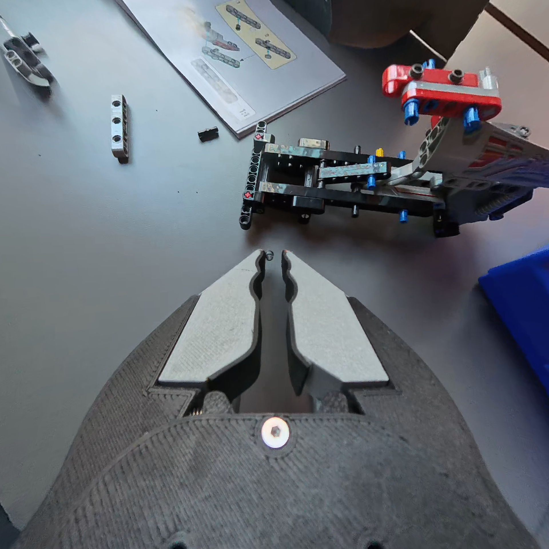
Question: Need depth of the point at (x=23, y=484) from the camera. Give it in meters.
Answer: I'd say 0.118m.

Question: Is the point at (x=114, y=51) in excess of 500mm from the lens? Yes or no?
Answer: No.

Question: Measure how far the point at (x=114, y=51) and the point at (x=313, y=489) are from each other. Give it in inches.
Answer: Estimated: 12.3in.

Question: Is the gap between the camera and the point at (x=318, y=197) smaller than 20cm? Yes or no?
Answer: Yes.

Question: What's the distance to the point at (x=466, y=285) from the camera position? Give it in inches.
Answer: Roughly 6.8in.

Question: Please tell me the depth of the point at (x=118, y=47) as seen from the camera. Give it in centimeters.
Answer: About 19.8cm.

